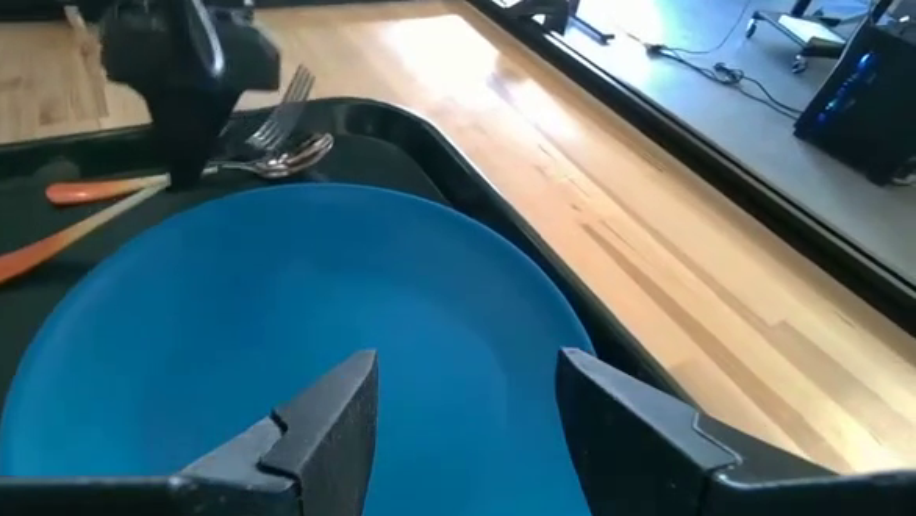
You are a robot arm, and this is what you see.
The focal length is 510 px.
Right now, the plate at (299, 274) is 0.188 meters from the gripper tips.
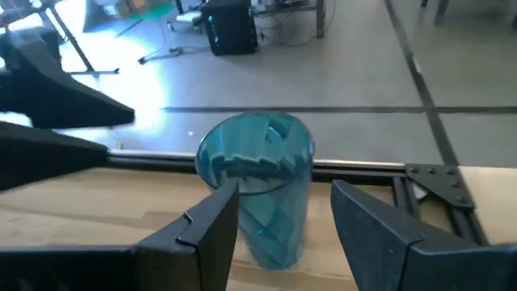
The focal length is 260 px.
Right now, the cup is 0.125 meters from the gripper tips.
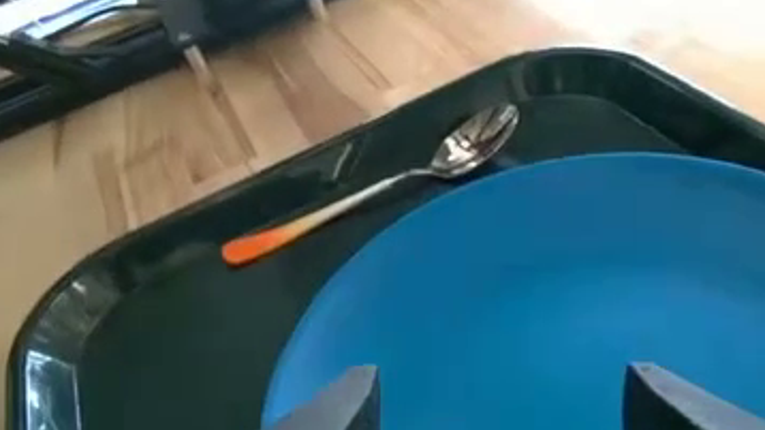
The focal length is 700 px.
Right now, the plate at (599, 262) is 0.204 meters from the gripper tips.
